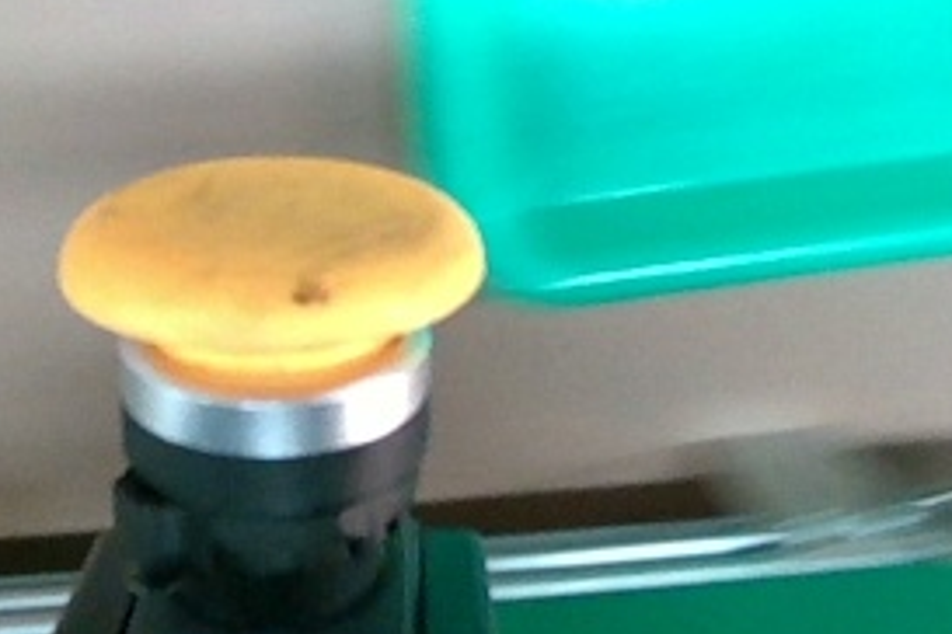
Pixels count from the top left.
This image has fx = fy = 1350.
The yellow button at pixel (273, 276) is roughly 4.1 centimetres across.
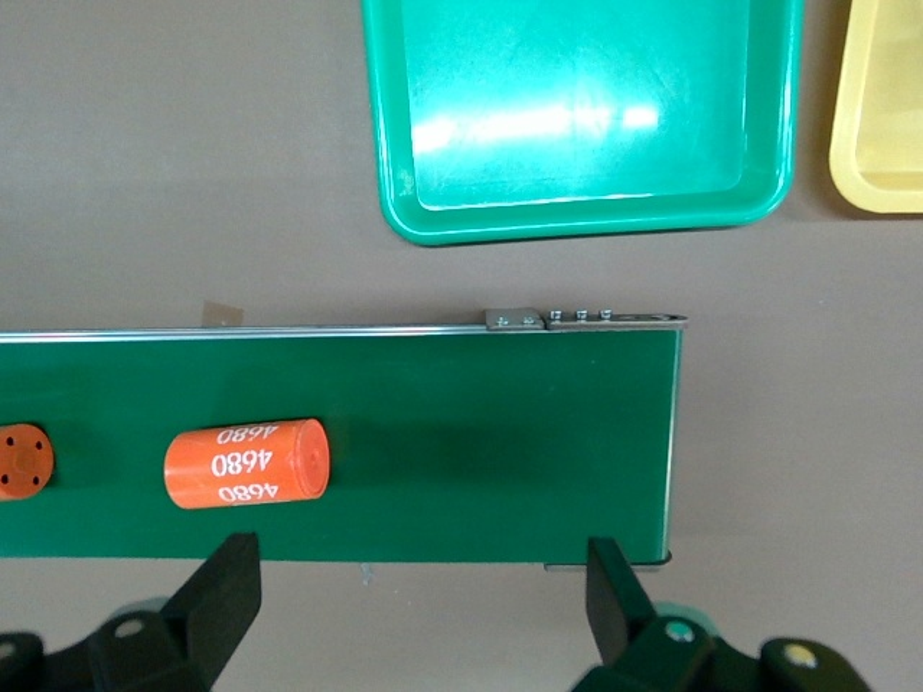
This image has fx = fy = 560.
The orange cylinder at pixel (261, 462) is roughly 4.4 centimetres across.
